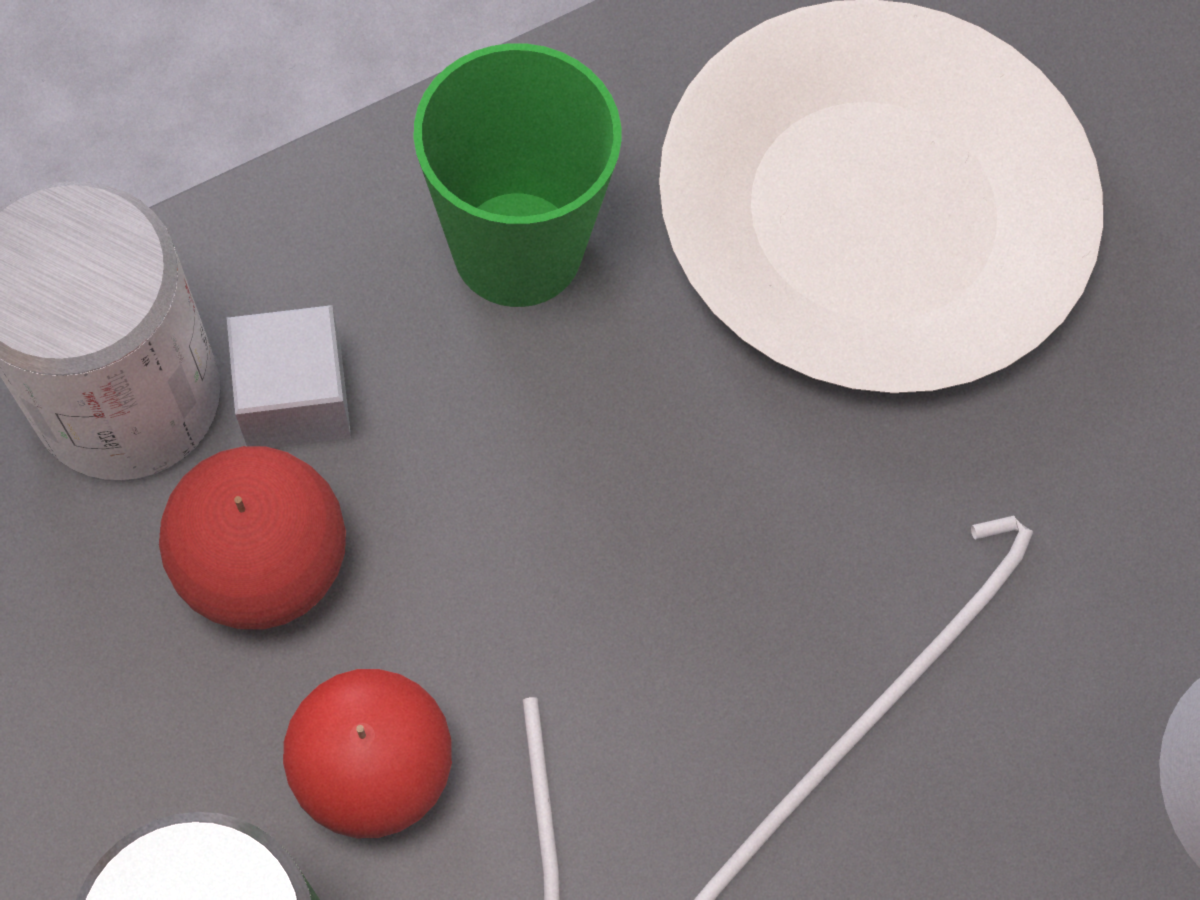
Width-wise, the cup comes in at three inches.
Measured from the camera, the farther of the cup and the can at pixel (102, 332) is the cup.
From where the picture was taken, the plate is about thirty-one inches away.
